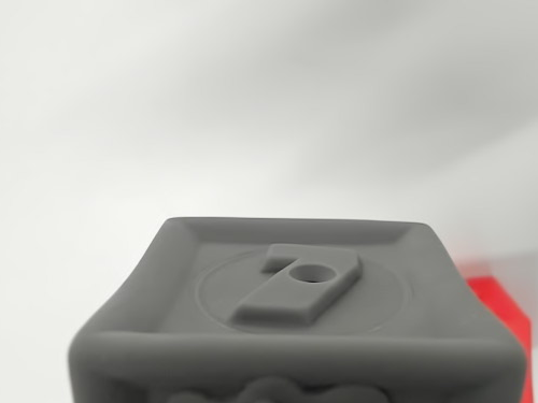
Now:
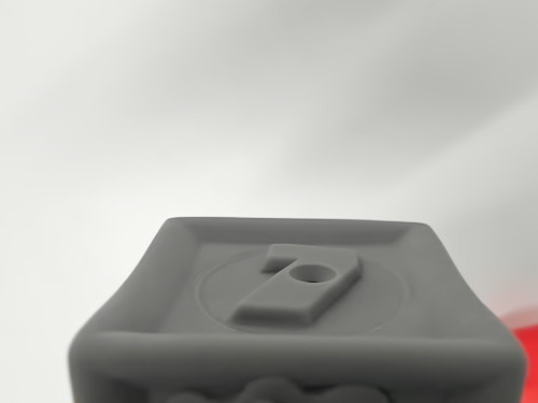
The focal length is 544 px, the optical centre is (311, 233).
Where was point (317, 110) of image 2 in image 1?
[262, 40]
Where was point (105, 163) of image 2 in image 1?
[44, 77]
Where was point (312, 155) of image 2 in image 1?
[254, 87]
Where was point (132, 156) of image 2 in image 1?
[72, 71]
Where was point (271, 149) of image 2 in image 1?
[213, 77]
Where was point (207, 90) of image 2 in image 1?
[151, 9]
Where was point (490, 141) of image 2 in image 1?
[430, 88]
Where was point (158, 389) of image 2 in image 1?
on the gripper
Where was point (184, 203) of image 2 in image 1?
[122, 125]
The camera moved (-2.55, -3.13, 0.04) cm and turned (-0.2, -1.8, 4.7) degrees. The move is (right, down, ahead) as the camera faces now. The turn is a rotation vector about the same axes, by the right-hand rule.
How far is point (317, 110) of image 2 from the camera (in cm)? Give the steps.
Match in image 1: (262, 40)
Lens distortion: small
With the camera's turn undone = (262, 40) rotated by (0.2, 1.8, -4.7) degrees = (263, 42)
Parallax in y = 42 - 110 = -68 px
Pixels from centre = 42 - 233 = -191 px
Depth = (focal length * move down - pixels from centre * move ahead) / parallax = (544 * (-3.13) - (-191) * 0.04) / (-68) = (-1702.72 - (-7.64)) / (-68) = -1695.08 / (-68) = 24.9 cm
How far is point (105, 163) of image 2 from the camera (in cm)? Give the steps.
Match in image 1: (44, 77)
Lens distortion: small
With the camera's turn undone = (44, 77) rotated by (0.2, 1.8, -4.7) degrees = (53, 99)
Parallax in y = 99 - 163 = -64 px
Pixels from centre = 99 - 233 = -134 px
Depth = (focal length * move down - pixels from centre * move ahead) / parallax = (544 * (-3.13) - (-134) * 0.04) / (-64) = (-1702.72 - (-5.36)) / (-64) = -1697.36 / (-64) = 26.5 cm
